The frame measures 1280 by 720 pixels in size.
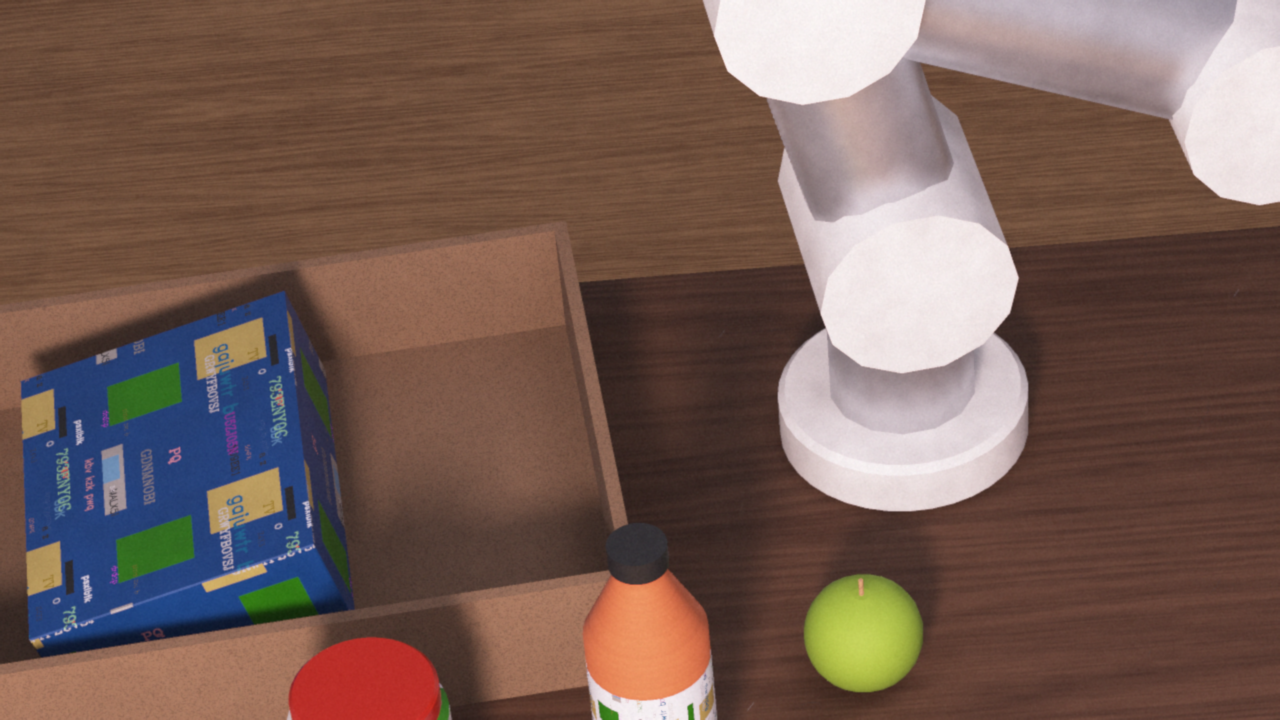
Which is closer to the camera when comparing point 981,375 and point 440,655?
point 440,655

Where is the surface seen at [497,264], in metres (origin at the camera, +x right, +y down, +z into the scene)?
(-0.083, -0.056, 2.259)

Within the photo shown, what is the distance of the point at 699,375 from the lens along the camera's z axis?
7.408ft

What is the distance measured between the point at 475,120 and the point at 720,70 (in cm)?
24.9

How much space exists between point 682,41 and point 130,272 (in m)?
0.613

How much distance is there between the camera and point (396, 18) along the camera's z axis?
3.958m

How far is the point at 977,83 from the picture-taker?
380.4cm

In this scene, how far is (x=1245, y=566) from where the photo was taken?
6.913 ft

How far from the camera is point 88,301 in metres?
2.234

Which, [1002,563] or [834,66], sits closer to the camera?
[834,66]

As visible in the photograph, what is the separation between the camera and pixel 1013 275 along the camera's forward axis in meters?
2.070

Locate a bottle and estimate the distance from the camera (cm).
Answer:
[647, 637], 189.1 cm

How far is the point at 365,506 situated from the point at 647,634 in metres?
0.344

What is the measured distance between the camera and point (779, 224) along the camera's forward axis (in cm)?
366.4

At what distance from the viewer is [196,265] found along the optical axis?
368.4 centimetres

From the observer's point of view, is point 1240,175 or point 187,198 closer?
point 1240,175

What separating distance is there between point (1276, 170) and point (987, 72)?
17.7 centimetres

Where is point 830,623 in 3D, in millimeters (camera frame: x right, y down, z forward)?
(99, 137, 2027)
